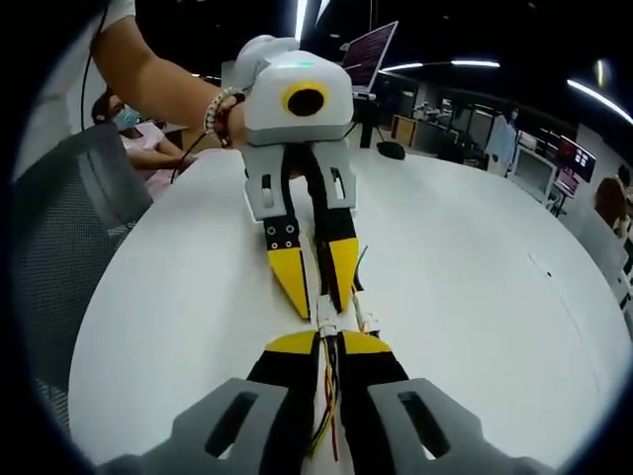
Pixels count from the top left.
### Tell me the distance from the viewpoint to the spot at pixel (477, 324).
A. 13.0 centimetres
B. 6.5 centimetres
A

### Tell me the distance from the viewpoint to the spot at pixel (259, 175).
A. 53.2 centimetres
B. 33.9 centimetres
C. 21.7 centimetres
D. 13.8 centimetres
D

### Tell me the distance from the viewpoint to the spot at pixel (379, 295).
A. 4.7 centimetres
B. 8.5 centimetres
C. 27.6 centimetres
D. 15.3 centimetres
D

